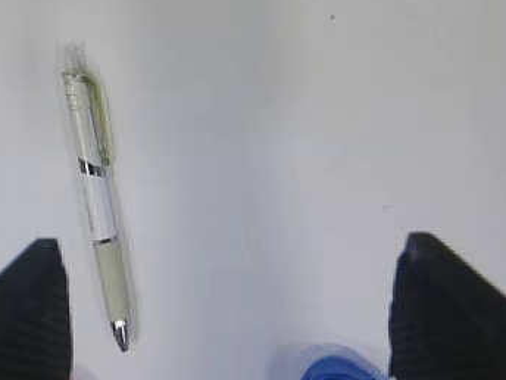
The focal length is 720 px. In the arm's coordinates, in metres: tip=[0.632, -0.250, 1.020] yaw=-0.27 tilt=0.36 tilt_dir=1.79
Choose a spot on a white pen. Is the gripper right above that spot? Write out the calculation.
White pen: pixel (84, 96)
Spot straight below the gripper: (298, 106)
Gap right in the picture ~ -0.104 m
Gap up in the picture ~ 0.003 m
Picture right, in the arm's axes = (cos(yaw), sin(yaw)) = (cos(-0.27), sin(-0.27)) = (0.964, -0.267)
Picture up, in the arm's axes = (-sin(yaw), cos(yaw)) = (0.267, 0.964)
Move = gap right * picture right + gap up * picture up = -0.104 * (0.964, -0.267) + 0.003 * (0.267, 0.964) = (-0.099, 0.031) m
Target = tip + move = (0.632, -0.250) + (-0.099, 0.031) = (0.533, -0.219) m
Length of the move = sqrt((-0.099)**2 + 0.031**2) = 0.104 m
Lined up (within 0.02 m)? 0.104 >= 0.02, so no
